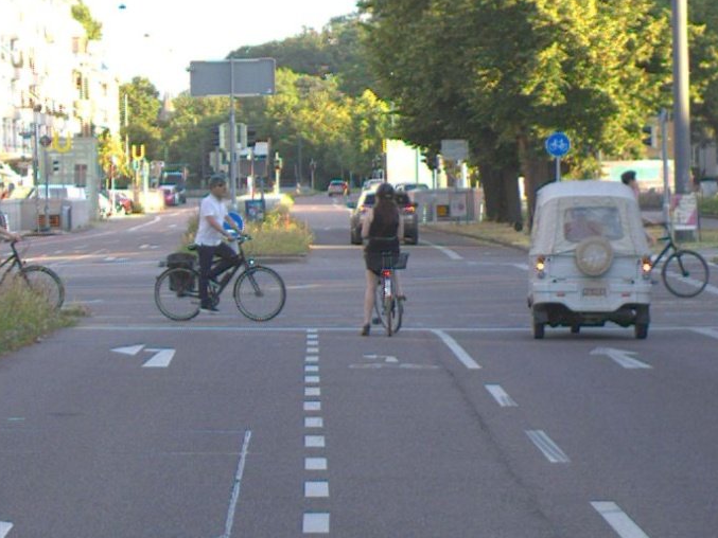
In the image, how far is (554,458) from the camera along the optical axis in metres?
21.5

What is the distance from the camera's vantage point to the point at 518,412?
26.1 m

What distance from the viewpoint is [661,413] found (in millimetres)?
25941

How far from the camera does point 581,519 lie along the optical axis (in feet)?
56.9

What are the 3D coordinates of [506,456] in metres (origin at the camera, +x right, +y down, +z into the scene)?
(0.87, 1.11, 21.60)

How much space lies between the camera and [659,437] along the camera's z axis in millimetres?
23254

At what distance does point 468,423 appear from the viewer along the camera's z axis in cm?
2480

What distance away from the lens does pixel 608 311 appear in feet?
133

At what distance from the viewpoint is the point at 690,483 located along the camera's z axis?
774 inches

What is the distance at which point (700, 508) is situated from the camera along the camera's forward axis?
59.1ft
